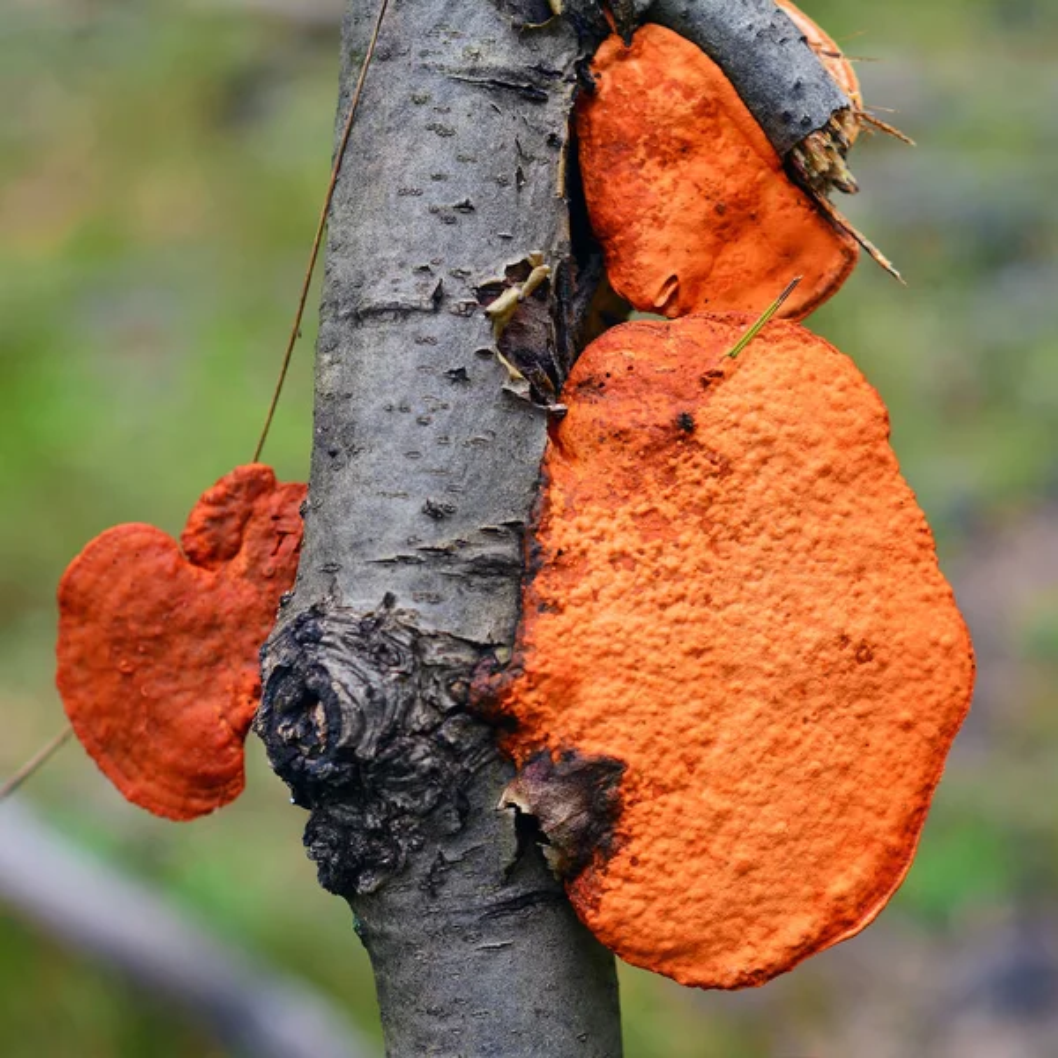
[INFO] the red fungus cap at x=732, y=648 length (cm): 8.1
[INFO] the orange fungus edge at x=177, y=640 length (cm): 4.7
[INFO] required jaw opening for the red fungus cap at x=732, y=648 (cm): 5.7
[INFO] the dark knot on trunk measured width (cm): 3.2
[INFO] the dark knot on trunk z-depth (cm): 22.8
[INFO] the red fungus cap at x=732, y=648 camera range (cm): 23.6
